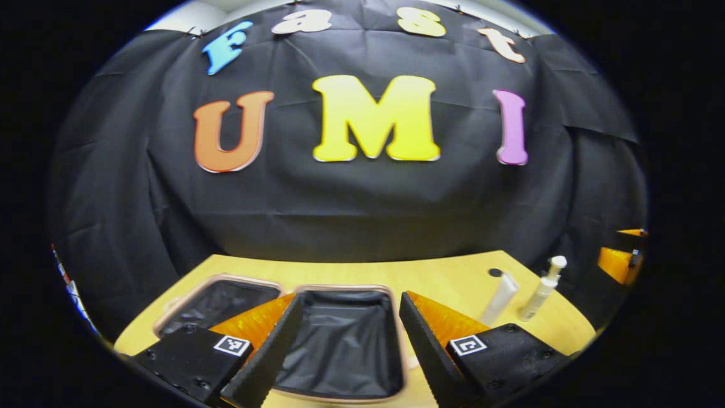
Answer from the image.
pixel of the wooden table: x=446, y=278
distance camera to the spot at pixel x=509, y=268 (millimetres): 499
the spot at pixel x=236, y=124 observed depth (millimetres): 486
